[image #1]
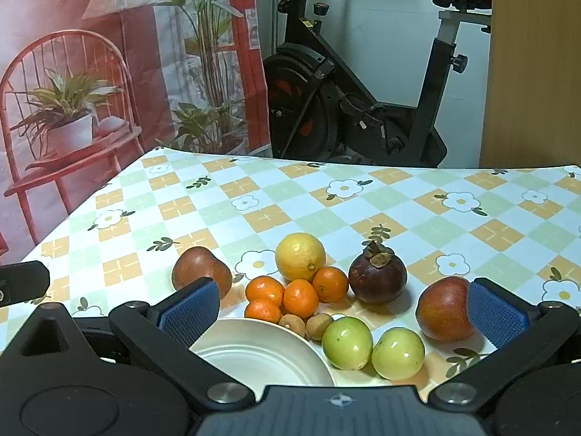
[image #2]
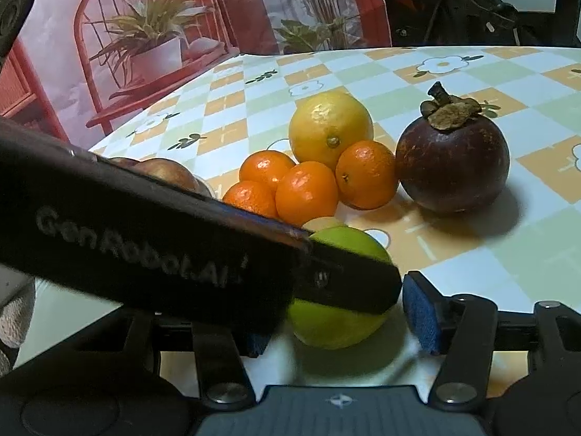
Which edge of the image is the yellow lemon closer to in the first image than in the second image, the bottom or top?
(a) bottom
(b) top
(a) bottom
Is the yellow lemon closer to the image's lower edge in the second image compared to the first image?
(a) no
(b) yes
(a) no
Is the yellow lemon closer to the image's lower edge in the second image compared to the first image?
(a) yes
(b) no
(b) no
